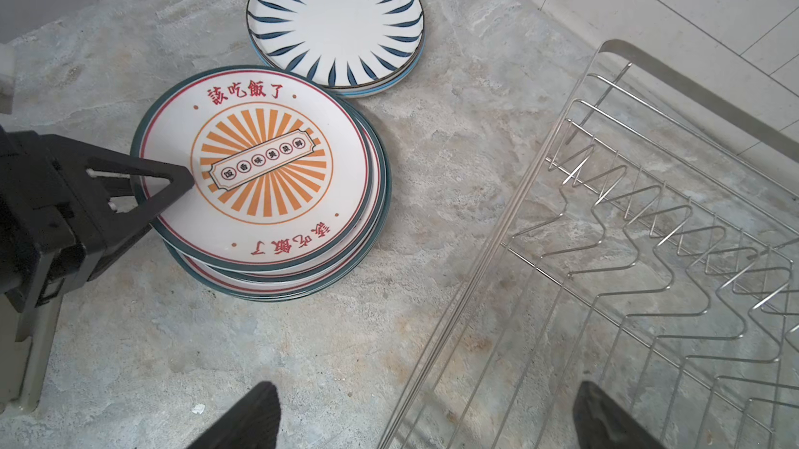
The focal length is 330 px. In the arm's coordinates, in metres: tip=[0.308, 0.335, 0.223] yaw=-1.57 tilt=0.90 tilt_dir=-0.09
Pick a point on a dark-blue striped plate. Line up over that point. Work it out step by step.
Dark-blue striped plate: pixel (336, 16)
Spot straight below the gripper: (387, 385)
Offset right in the picture ≈ -0.076 m
Offset up in the picture ≈ 0.375 m
Picture right, in the arm's axes = (cos(yaw), sin(yaw)) = (cos(-1.57), sin(-1.57)) = (0.001, -1.000)
Picture up, in the arm's axes = (-sin(yaw), cos(yaw)) = (1.000, 0.001)
Move = offset right × picture right + offset up × picture up = -0.076 × (0.001, -1.000) + 0.375 × (1.000, 0.001) = (0.375, 0.076) m
Target = tip + move = (0.308, 0.335) + (0.375, 0.076) = (0.683, 0.411) m
Length of the move = √(0.375² + 0.076²) = 0.383 m
Lined up already (within 0.02 m)? 0.383 ≥ 0.02, so no
